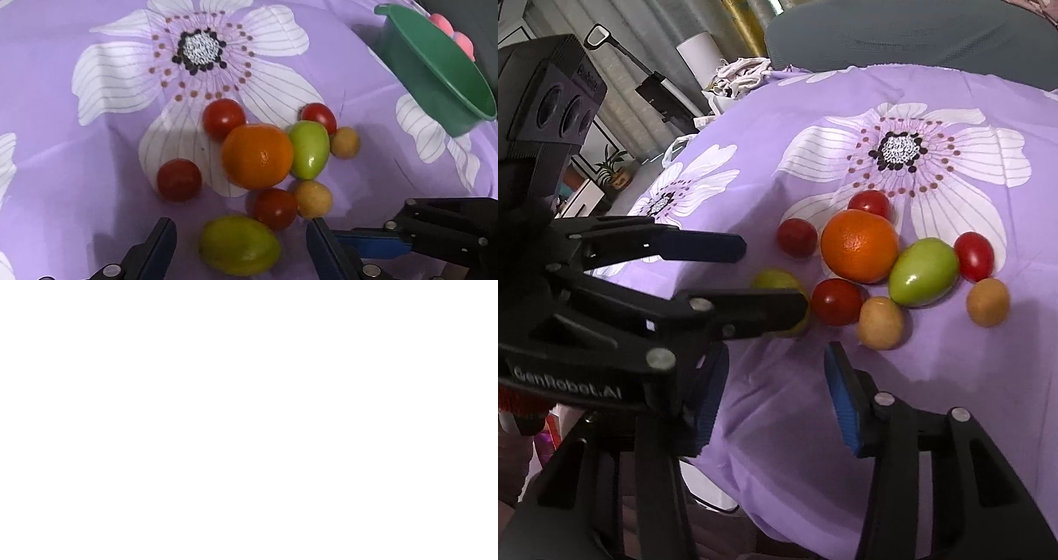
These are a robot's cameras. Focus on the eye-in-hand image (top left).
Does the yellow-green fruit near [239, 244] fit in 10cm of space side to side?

yes

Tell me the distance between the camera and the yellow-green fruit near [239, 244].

roughly 12.3cm

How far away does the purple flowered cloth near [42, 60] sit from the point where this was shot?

roughly 17.5cm

